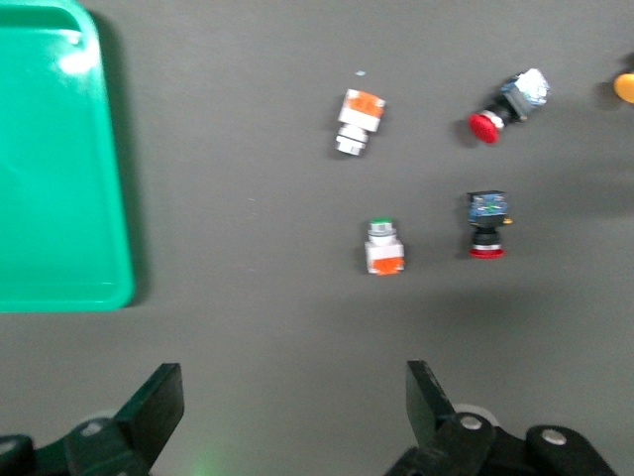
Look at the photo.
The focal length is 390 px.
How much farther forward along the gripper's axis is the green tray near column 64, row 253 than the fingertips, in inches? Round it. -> About 12 inches
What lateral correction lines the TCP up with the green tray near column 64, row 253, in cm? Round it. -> Left by 30 centimeters
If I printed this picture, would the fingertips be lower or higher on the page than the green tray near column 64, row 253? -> Lower
